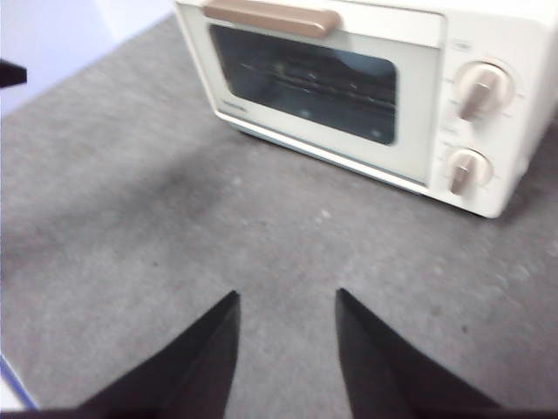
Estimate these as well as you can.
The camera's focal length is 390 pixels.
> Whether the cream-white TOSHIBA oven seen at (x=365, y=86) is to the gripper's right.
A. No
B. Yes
B.
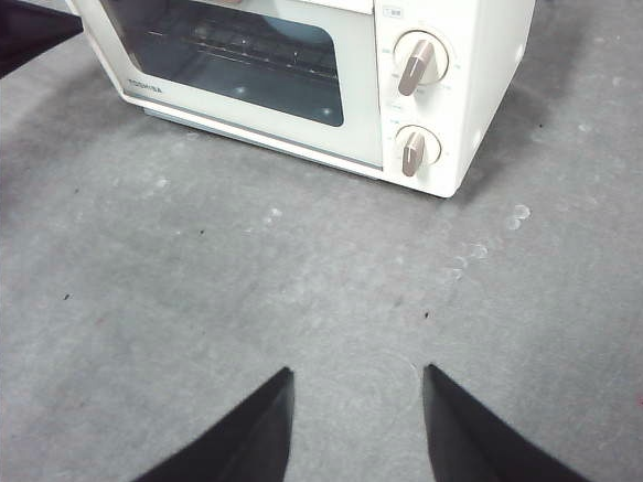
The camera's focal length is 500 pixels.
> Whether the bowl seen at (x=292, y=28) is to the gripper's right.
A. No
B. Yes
A.
